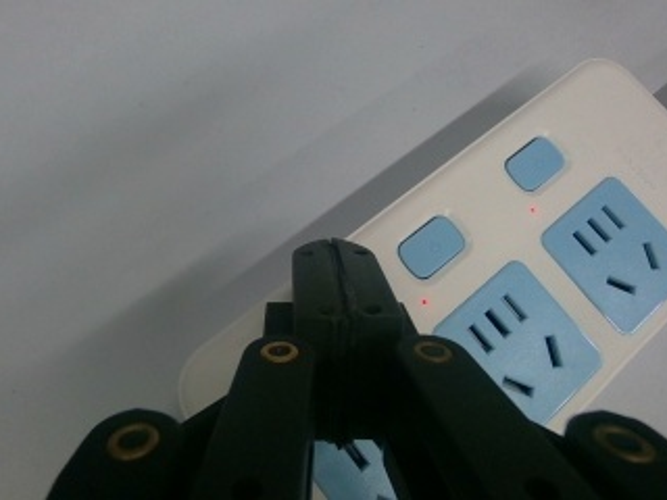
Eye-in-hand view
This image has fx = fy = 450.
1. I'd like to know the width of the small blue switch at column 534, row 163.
Maybe 11 millimetres.
